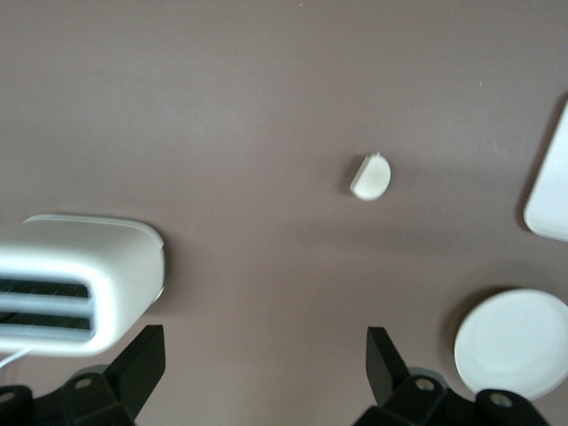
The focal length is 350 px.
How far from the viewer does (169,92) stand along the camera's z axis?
19.33 inches

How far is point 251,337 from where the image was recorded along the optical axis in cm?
57.2

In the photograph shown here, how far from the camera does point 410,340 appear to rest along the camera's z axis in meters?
0.573

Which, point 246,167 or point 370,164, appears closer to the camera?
point 370,164

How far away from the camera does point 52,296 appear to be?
16.09 inches

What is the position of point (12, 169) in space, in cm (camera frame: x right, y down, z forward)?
(-41.3, -7.1, 51.5)

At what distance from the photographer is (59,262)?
0.383m

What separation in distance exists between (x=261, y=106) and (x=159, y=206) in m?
0.215

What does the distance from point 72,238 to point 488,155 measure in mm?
595

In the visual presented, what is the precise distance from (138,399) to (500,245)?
0.567 m

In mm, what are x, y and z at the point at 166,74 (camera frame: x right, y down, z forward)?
(-171, -203, 486)

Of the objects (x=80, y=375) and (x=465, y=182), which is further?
(x=465, y=182)

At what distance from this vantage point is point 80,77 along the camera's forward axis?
487mm

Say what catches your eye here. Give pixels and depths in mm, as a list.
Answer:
- plate [513,343]: 569 mm
- bun [370,177]: 479 mm

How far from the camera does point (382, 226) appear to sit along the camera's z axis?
53.2cm

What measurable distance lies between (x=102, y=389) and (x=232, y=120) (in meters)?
0.442

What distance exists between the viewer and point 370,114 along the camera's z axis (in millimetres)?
497

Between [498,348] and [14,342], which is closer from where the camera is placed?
[14,342]
